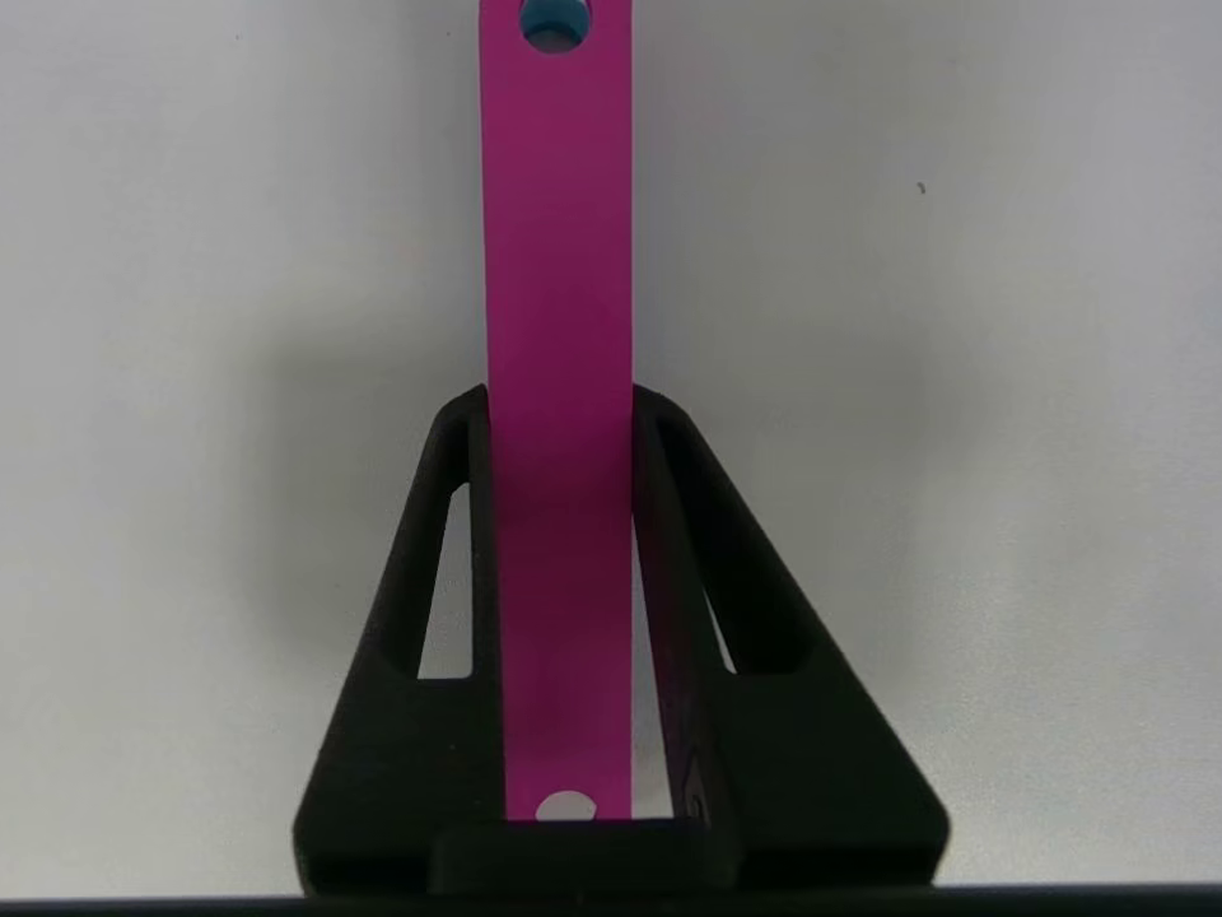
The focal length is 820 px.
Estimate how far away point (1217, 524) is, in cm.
12.0
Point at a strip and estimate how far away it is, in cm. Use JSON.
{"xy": [555, 255], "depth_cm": 10.4}
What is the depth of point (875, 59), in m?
0.116
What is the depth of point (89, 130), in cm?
13.0
